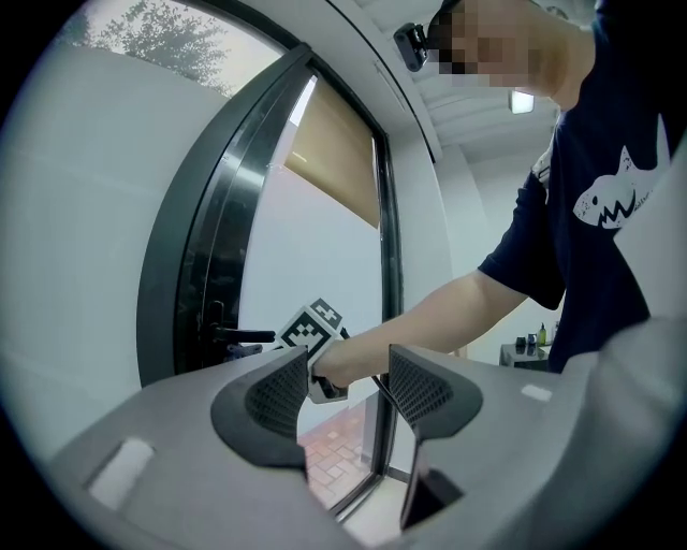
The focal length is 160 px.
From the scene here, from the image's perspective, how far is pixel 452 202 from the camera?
1.266 m

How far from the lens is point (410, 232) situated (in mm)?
918

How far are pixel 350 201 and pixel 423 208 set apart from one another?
1.718ft

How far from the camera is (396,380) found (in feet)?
0.266

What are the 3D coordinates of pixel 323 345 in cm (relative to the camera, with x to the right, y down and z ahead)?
(-3.0, 9.7, 20.6)

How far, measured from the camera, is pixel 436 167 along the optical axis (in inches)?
54.28

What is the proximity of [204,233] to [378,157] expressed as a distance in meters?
1.232

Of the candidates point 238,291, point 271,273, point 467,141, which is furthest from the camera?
point 467,141

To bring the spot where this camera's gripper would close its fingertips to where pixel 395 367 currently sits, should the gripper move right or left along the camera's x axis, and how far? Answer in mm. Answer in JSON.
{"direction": "right", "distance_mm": 20}

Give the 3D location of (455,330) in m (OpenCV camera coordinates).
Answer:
(0.162, 0.084, 0.206)

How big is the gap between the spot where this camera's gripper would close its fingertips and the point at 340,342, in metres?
0.133

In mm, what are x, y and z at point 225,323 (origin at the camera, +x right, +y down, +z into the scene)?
(-248, 105, 283)

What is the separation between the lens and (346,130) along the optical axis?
28.41 inches

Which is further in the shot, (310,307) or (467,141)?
(467,141)

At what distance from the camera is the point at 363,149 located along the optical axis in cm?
84.2

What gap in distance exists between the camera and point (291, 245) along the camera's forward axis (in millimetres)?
447

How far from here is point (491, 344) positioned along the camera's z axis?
88.1 cm

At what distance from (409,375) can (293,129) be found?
0.736 meters

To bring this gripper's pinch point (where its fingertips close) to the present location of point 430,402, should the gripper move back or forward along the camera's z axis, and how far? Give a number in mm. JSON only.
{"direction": "back", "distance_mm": 56}

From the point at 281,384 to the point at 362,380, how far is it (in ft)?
2.266

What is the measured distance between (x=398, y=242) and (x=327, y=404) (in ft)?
2.842

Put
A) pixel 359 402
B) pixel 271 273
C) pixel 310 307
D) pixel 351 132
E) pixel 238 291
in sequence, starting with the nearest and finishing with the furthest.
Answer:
1. pixel 310 307
2. pixel 238 291
3. pixel 271 273
4. pixel 359 402
5. pixel 351 132

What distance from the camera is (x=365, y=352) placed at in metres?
0.218

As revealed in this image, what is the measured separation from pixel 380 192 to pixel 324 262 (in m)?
0.706

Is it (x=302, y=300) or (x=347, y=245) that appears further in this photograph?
(x=347, y=245)

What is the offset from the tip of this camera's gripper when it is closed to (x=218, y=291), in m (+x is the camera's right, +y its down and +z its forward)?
(-0.264, -0.017, 0.165)

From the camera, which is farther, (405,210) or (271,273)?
(405,210)
